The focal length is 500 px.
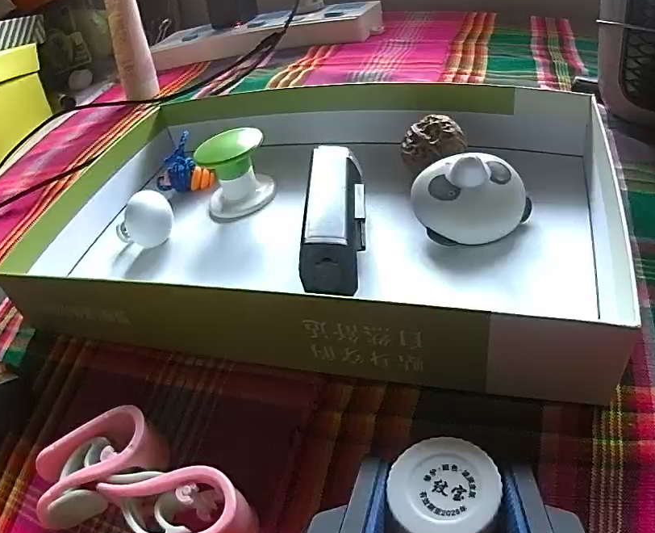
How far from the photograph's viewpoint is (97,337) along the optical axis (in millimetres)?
185

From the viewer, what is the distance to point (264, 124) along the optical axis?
268 mm

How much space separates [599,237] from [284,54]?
0.35 metres

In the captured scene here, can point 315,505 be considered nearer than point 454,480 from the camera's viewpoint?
No

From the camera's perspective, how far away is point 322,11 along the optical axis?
0.45m

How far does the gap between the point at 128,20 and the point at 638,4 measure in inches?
15.06

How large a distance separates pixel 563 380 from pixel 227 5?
49.0 cm

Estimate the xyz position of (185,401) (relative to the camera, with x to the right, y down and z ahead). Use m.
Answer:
(-0.048, 0.043, 0.157)

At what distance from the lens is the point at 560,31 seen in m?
0.40

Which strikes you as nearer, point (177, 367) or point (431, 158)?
point (177, 367)

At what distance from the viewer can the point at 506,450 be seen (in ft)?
0.39

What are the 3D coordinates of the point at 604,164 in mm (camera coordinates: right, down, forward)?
(100, -42, 162)

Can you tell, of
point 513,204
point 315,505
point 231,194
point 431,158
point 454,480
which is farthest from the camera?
point 231,194

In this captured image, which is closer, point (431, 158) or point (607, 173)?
point (607, 173)

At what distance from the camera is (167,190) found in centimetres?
26.5

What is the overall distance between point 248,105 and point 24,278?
14.7 cm

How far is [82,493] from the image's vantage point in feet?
0.40

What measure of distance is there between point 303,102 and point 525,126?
11.2 cm

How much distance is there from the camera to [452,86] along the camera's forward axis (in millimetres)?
221

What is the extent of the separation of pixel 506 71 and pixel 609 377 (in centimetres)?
27.8

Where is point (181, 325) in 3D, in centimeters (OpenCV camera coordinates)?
(-4.8, 1.8, 15.7)

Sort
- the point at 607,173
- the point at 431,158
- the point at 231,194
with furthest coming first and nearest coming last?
1. the point at 231,194
2. the point at 431,158
3. the point at 607,173

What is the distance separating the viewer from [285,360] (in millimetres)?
153
